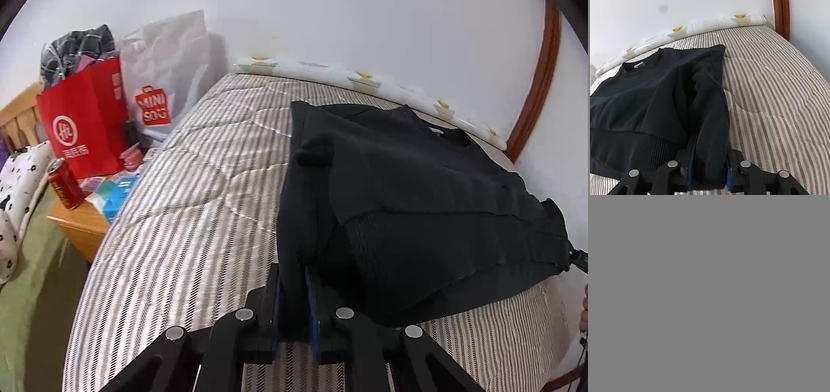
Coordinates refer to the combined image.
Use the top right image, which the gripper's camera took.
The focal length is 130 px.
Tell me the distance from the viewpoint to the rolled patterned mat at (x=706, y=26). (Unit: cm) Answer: 42.0 cm.
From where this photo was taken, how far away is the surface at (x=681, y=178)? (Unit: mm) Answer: 64 mm.
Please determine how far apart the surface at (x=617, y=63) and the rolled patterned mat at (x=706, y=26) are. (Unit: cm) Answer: 42.4 cm.
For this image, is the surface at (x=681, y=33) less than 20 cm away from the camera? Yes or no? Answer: No.
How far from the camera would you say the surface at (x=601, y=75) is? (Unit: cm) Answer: 46.1 cm.
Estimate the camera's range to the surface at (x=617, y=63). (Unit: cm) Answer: 47.0 cm.
